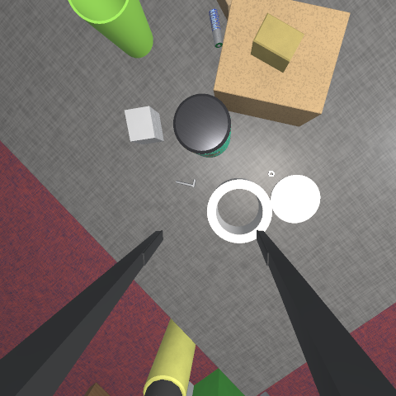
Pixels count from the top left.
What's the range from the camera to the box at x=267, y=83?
26.1 cm
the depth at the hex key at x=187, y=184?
38.4 cm
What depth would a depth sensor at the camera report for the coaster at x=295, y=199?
35.8 cm
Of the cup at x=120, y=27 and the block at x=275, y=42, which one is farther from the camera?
The cup
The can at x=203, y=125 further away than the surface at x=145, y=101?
No
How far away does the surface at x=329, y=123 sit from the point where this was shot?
33.5 cm
